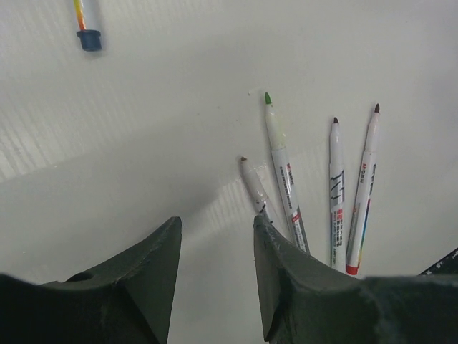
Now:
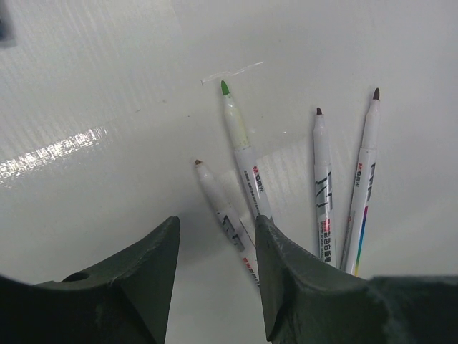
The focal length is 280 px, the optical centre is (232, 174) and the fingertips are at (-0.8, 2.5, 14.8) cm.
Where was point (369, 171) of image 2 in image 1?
[371, 170]
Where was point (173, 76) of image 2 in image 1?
[227, 87]
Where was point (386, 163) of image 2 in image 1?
[382, 164]
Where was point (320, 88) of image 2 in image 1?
[337, 102]
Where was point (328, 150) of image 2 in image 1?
[342, 152]
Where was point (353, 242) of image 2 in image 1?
[358, 229]
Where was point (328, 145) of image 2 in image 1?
[342, 148]
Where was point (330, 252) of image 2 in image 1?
[341, 237]
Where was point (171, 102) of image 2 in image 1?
[224, 108]
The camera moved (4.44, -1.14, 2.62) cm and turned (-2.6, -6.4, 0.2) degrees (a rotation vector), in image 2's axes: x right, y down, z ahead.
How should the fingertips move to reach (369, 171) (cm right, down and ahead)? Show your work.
Same point in image 1: (371, 170)
Lens distortion: small
With the camera's turn undone = (371, 170) rotated by (2.6, 6.4, -0.2) degrees = (413, 156)
Disparity in x = 413 - 369 = 44 px
Pixels from centre = 413 - 232 = 181 px
Depth = (focal length * move right - pixels from centre * move ahead) / disparity = (280 * 4.44 - 181 * 2.62) / 44 = (1243.2 - 474.22) / 44 = 768.98 / 44 = 17.5 cm
Right of the camera = (x - centre x) * depth / focal length = (369 - 232) * 17.5 / 280 = 8.6 cm
Down from the camera = (y - centre y) * depth / focal length = (171 - 174) * 17.5 / 280 = -0.2 cm
Offset = (right, down, depth) - fingertips = (8.6, -0.2, 17.5) - (-0.8, 2.5, 14.8) = (9.4, -2.7, 2.7) cm
Would the fingertips close on that exact spot? no
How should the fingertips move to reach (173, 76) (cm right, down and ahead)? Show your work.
Same point in image 1: (227, 87)
Lens distortion: small
With the camera's turn undone = (227, 87) rotated by (2.6, 6.4, -0.2) degrees = (258, 72)
Disparity in x = 258 - 173 = 85 px
Pixels from centre = 258 - 232 = 26 px
Depth = (focal length * move right - pixels from centre * move ahead) / disparity = (280 * 4.44 - 26 * 2.62) / 85 = (1243.2 - 68.12) / 85 = 1175.08 / 85 = 13.8 cm
Right of the camera = (x - centre x) * depth / focal length = (173 - 232) * 13.8 / 280 = -2.9 cm
Down from the camera = (y - centre y) * depth / focal length = (76 - 174) * 13.8 / 280 = -4.8 cm
Offset = (right, down, depth) - fingertips = (-2.9, -4.8, 13.8) - (-0.8, 2.5, 14.8) = (-2.1, -7.3, -1.0) cm
Would the fingertips close on that exact spot? no
